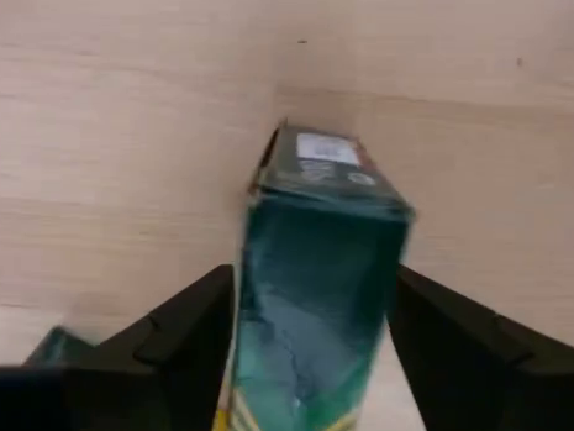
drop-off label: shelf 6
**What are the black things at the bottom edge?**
gripper fingers

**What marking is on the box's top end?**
a whitish rectangular patch

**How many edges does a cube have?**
12

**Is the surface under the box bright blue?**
no, it's pale wood-toned

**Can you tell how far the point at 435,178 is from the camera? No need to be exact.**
14 centimetres

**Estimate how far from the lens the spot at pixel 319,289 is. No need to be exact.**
7 centimetres

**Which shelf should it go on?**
shelf 6

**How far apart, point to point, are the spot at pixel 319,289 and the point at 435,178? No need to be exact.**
8 centimetres

